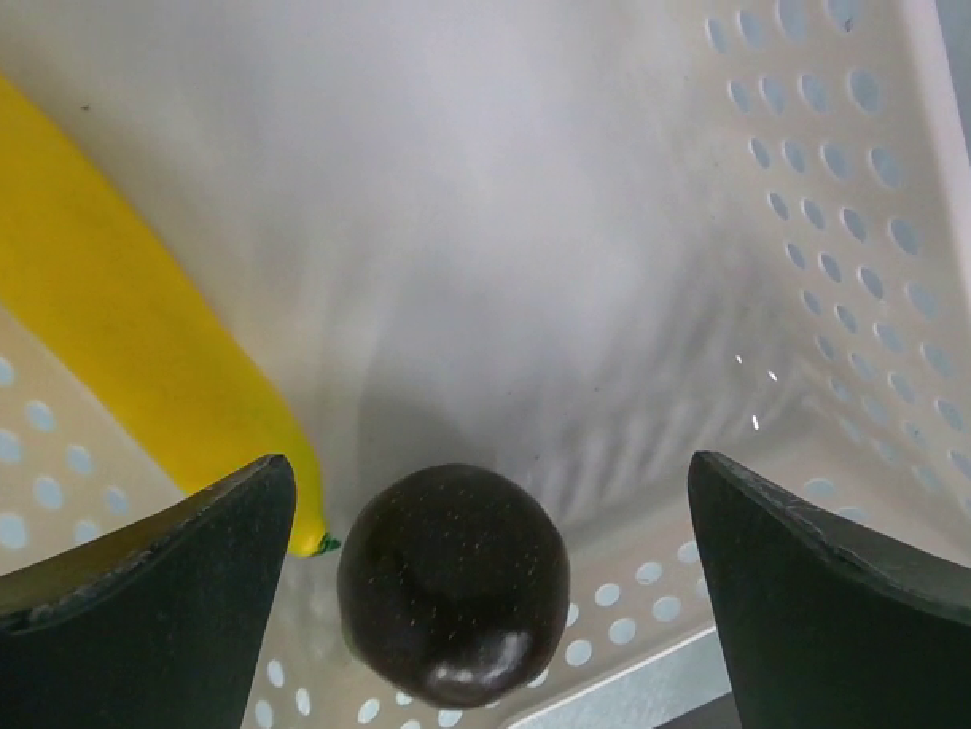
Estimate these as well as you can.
Before I pick it up, is the dark purple fruit wider than 3 inches? No
If I'm looking through this camera, how far away is the dark purple fruit, in inches? A rough figure will do. Reply in plain English. The depth is 7 inches.
What is the distance between the camera and the white basket, in inches? A rough figure will do. Reply in plain English. 8 inches or so.
